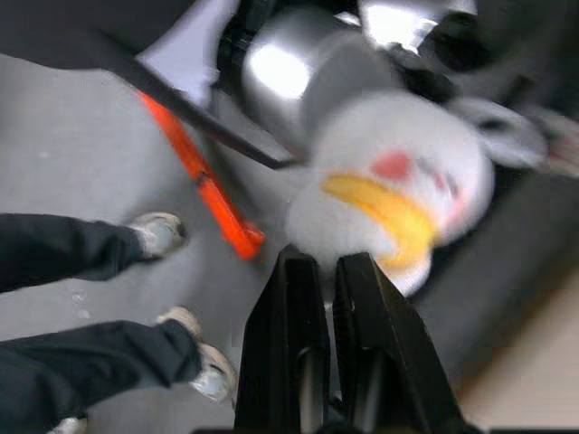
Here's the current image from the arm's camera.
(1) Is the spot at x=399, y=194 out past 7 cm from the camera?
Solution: yes
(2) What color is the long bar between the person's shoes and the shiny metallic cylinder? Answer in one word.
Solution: Orange
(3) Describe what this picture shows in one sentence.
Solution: A black gripper is at a white plush toy with a yellow band, near a shiny metallic cylinder, with an orange bar and a person's legs and shoes over a grey floor to the left.
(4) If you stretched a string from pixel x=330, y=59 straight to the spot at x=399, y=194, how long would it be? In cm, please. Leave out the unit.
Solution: 12
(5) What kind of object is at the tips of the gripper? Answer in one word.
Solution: Plush
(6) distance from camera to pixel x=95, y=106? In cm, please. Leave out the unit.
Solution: 86
